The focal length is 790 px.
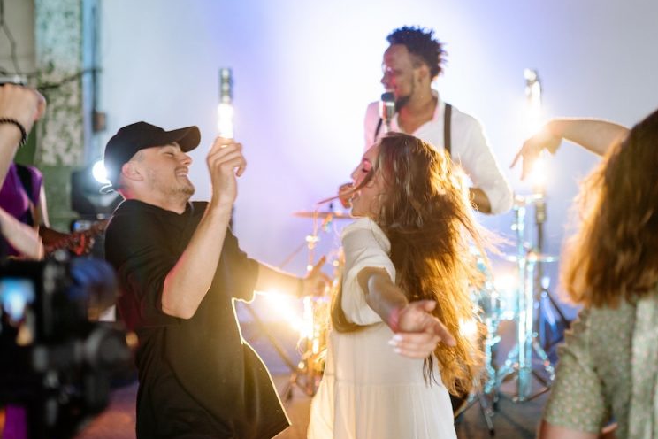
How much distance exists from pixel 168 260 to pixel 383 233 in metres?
0.69

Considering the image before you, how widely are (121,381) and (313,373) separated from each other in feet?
5.43

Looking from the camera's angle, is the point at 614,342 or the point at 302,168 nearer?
the point at 614,342

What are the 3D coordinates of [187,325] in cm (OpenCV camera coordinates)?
(-44, 33, 251)

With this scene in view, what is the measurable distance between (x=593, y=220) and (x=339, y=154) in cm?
617

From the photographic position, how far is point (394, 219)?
2625mm

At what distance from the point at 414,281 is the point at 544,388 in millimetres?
4030

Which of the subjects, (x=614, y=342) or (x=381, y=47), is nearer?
(x=614, y=342)

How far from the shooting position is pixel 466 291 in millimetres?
2659

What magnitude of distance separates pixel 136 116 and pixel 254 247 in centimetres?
175

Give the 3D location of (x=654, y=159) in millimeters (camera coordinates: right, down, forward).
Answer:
(621, -114, 1501)

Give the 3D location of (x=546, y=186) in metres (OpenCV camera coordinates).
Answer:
(2.08, -0.32, 7.56)

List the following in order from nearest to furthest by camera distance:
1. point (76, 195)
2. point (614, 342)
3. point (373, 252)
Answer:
point (614, 342) < point (373, 252) < point (76, 195)

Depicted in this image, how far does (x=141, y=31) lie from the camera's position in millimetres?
7847

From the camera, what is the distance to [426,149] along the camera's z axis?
273 cm

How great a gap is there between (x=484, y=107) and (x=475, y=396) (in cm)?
304

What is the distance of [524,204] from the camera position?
5.37m

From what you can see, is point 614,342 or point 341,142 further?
point 341,142

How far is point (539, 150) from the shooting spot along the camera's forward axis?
255 cm

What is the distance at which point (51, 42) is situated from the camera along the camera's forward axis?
758 cm

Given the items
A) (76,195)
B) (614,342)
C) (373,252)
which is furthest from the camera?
(76,195)

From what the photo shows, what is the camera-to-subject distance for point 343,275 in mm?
2501

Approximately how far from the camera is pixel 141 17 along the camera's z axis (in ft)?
25.7
